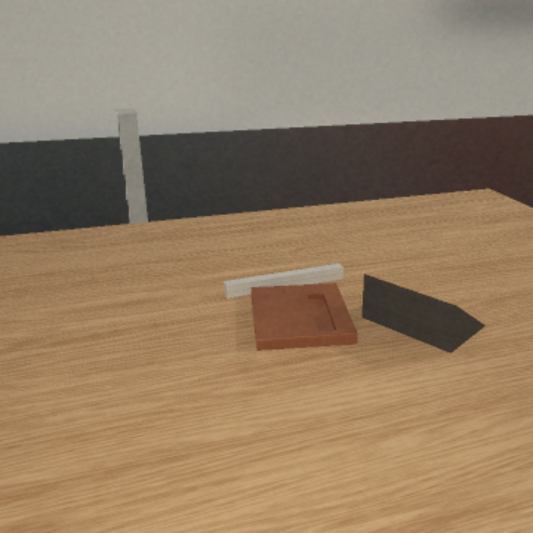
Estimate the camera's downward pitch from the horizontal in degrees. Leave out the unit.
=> 23
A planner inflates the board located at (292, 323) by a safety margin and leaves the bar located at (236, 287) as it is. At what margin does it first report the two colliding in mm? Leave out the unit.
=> 5
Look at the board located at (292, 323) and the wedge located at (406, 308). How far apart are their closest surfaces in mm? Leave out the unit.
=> 16
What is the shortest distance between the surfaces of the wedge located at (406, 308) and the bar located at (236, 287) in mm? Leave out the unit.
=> 73
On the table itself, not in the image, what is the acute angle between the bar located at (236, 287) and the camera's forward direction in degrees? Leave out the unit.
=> 72
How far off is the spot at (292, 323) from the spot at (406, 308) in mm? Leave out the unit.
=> 110
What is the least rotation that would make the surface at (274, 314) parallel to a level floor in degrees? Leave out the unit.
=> 0
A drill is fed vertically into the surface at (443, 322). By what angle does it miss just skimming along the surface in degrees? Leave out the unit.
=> 0
